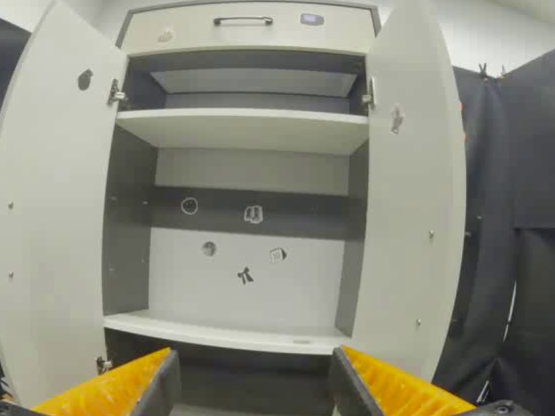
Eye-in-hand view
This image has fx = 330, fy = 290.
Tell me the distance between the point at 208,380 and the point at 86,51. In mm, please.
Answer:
812 mm
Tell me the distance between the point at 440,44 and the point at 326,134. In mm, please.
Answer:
368 mm
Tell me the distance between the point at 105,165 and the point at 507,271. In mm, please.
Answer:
1349 mm
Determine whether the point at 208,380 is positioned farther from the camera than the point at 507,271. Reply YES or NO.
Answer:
NO
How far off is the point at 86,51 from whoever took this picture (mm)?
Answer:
393 mm
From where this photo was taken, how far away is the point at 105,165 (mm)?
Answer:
518 mm
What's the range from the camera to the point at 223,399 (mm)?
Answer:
558 mm
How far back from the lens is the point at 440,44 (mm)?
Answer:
269 mm
